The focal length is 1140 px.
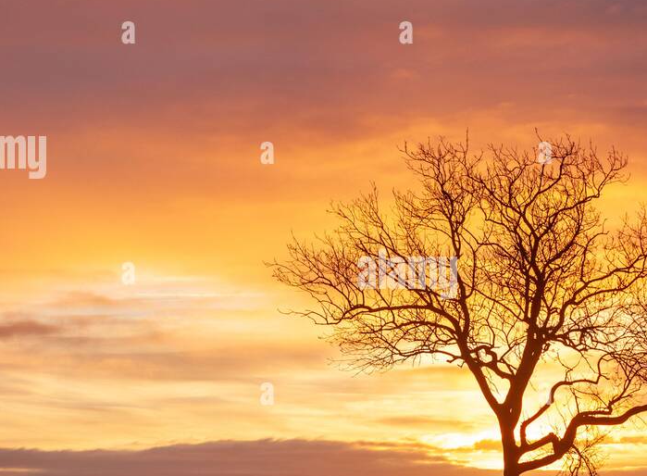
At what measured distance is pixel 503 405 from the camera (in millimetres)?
33463

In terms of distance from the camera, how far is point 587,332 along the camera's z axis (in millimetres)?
33124

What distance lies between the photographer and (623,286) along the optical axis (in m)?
33.8

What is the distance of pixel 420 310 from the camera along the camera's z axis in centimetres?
3437

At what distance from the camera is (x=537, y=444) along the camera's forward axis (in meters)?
33.3

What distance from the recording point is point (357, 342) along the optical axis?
34755 millimetres

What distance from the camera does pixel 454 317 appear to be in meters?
33.9

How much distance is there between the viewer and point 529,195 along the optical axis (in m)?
33.8

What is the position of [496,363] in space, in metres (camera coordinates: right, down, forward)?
(5.17, 3.74, 33.69)

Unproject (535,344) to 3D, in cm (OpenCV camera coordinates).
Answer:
(627, 315, 3330)

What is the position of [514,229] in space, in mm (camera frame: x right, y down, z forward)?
(5664, -269, 33682)

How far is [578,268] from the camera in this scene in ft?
110
